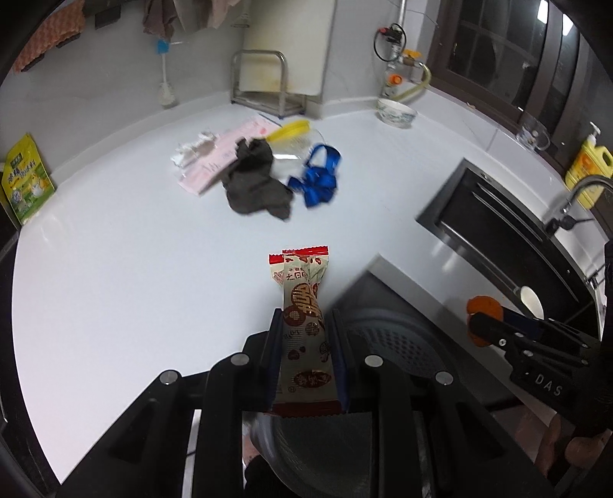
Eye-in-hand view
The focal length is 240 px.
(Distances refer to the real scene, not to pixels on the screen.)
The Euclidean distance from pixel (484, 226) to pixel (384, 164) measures 22 centimetres.
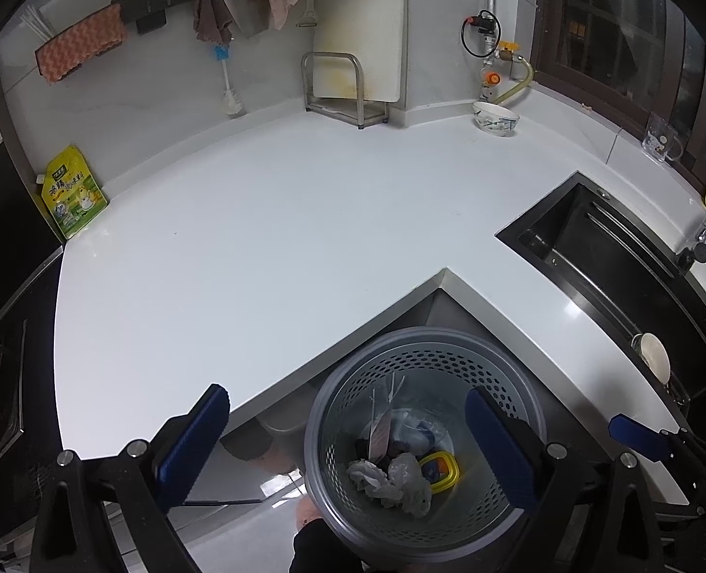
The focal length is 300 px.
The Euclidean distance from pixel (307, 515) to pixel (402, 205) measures 92 centimetres.
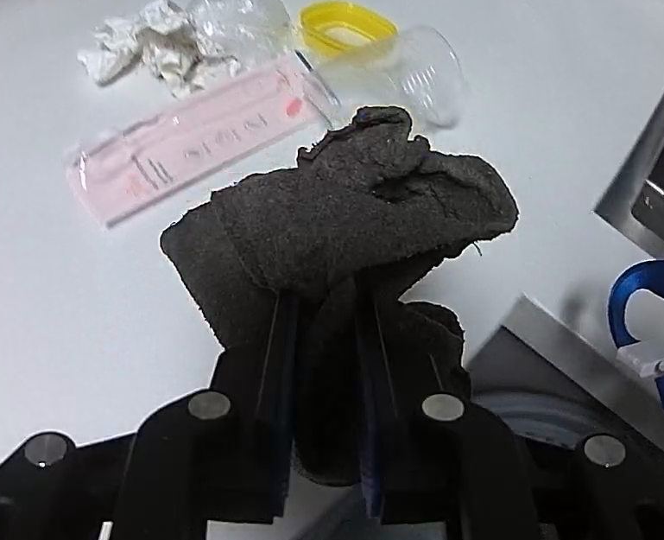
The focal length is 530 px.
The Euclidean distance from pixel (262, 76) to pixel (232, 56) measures 3 centimetres.
